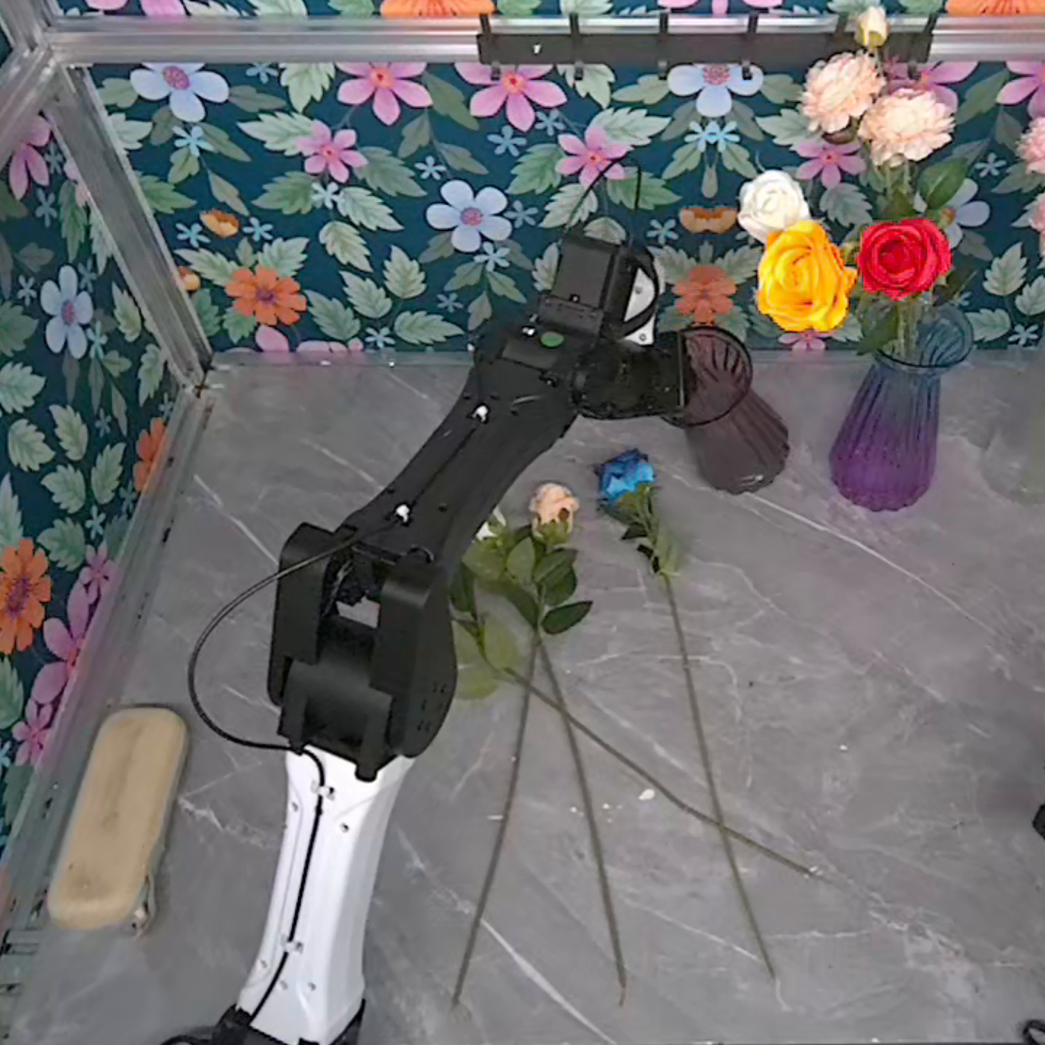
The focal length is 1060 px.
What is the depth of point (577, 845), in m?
0.876
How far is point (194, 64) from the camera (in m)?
0.977
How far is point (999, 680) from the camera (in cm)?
97.5
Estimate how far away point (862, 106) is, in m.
0.885
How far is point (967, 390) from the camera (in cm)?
120.8
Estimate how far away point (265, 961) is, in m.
0.642
